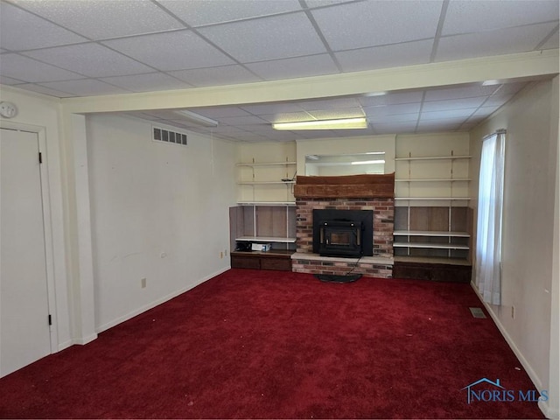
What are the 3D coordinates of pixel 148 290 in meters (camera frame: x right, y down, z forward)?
(-1.70, 1.04, 4.35)

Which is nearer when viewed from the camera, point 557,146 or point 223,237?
point 557,146

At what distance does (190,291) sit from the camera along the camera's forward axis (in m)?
5.02

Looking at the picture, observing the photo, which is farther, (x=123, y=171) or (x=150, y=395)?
(x=123, y=171)

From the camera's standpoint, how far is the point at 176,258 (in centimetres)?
484

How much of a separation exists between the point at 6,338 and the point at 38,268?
0.61 m

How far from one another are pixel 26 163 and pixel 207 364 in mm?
2373

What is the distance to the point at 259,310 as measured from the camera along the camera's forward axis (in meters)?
4.25

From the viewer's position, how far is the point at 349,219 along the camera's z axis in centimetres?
593

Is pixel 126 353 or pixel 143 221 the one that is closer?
pixel 126 353

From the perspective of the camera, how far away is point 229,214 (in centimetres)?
638

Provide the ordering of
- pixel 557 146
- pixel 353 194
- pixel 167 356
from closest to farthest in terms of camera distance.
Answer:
pixel 557 146 < pixel 167 356 < pixel 353 194

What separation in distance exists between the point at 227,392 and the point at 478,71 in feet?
9.63

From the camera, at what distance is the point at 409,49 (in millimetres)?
2092

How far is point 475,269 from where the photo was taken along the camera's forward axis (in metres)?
4.81

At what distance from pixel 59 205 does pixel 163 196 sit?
142 cm

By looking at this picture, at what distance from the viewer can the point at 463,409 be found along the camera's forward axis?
7.62 ft

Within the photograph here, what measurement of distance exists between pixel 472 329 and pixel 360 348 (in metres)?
1.33

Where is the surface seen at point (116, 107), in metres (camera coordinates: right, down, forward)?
(-1.53, -0.97, 3.16)

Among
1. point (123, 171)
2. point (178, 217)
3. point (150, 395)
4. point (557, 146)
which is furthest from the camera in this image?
point (178, 217)

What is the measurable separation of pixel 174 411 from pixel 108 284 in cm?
195

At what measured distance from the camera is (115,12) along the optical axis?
63.5 inches

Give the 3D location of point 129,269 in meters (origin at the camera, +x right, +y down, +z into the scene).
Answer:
(-1.81, 0.71, 4.07)
